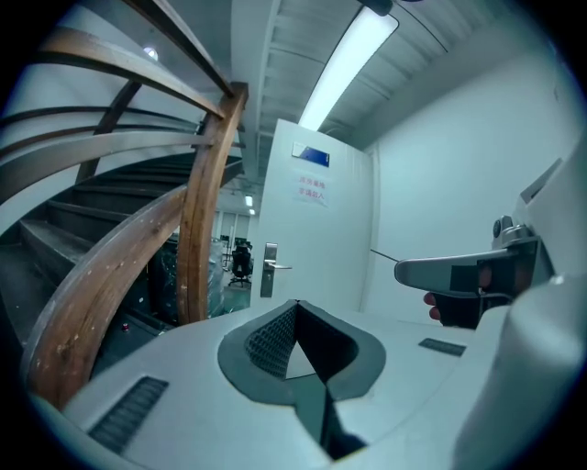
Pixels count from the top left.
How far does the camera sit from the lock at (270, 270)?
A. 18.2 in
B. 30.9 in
B
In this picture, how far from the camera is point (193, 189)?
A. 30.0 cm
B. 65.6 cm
B
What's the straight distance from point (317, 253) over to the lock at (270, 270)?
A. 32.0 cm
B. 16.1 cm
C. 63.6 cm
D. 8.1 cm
A
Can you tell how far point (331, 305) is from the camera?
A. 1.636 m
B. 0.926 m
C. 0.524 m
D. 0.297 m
B
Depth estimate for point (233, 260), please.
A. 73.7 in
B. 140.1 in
B
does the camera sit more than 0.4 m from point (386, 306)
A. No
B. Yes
B
